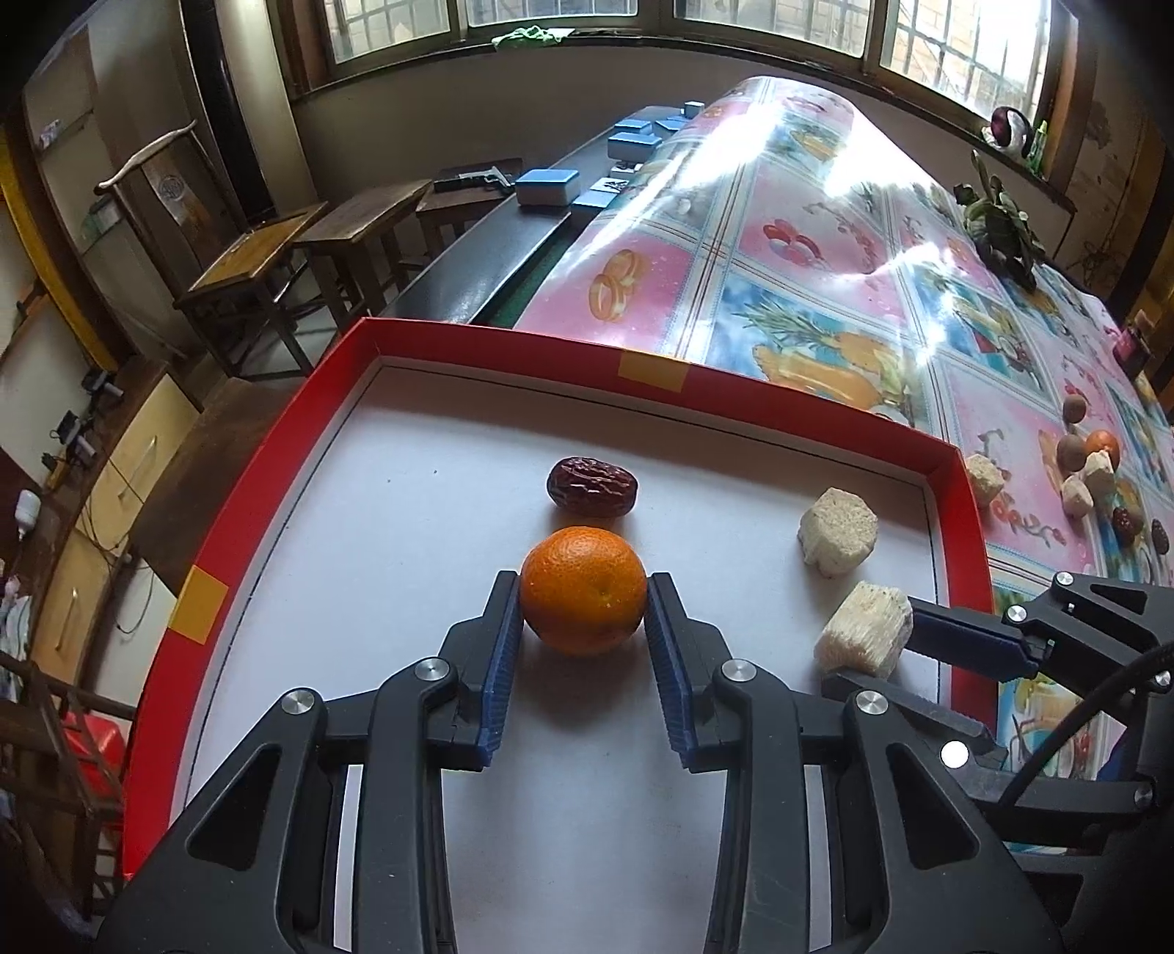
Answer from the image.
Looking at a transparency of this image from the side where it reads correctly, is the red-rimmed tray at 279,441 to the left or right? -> left
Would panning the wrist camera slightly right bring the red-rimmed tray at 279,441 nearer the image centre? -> no
